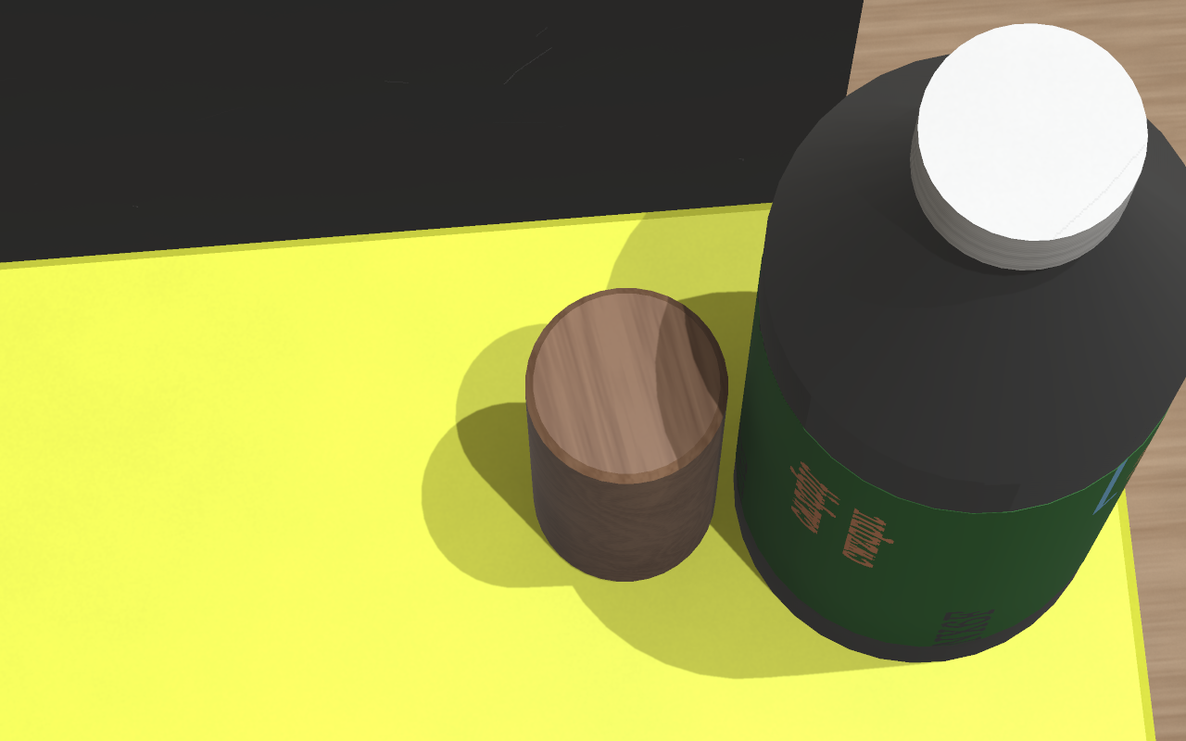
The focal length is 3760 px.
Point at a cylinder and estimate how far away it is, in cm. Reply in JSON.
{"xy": [625, 432], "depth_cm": 60.0}
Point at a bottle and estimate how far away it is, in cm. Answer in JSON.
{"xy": [959, 343], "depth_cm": 51.8}
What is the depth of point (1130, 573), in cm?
67.2
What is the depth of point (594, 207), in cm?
137.0
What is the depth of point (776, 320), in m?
0.543
